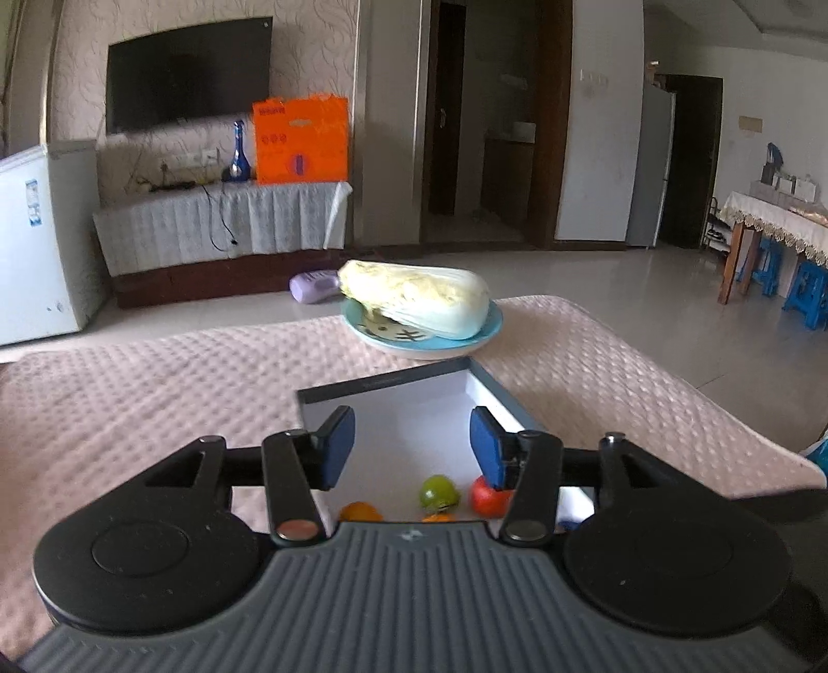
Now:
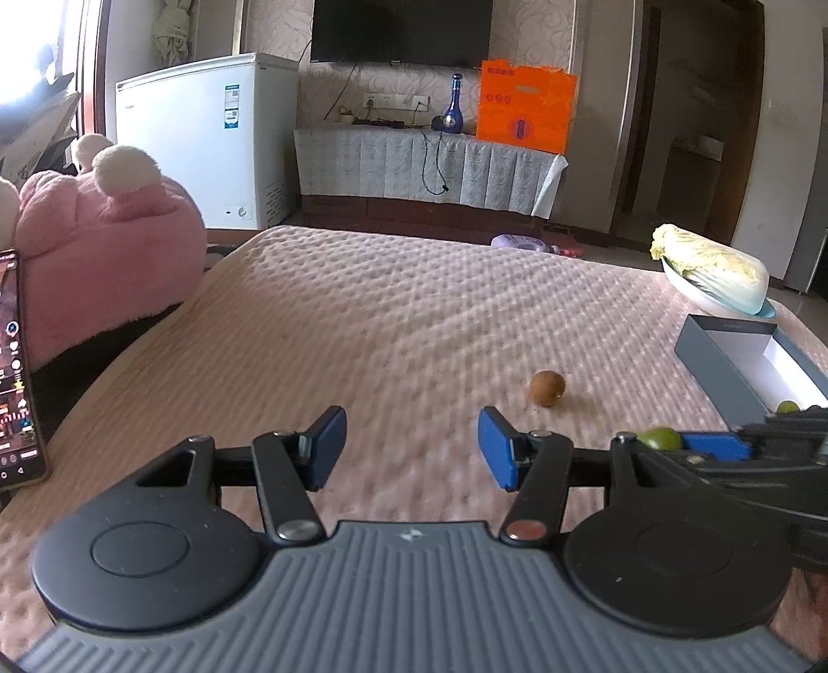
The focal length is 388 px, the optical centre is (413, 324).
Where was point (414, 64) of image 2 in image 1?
[200, 118]
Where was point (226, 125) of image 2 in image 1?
[32, 222]
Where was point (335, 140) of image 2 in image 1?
[128, 217]
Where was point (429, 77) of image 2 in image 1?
[215, 129]
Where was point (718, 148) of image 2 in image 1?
[531, 131]
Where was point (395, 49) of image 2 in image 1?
[179, 107]
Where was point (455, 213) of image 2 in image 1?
[250, 264]
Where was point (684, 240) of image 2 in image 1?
[369, 275]
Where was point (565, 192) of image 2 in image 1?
[364, 214]
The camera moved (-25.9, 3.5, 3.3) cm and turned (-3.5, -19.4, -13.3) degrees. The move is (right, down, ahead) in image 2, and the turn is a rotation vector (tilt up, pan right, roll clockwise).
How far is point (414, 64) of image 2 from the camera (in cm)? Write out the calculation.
Match in image 1: (200, 118)
Lens distortion: too large to triangulate
Depth by eye: about 167.5 cm
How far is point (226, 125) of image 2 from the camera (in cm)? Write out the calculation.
Match in image 1: (32, 222)
Lens distortion: too large to triangulate
Depth by eye: about 132.5 cm
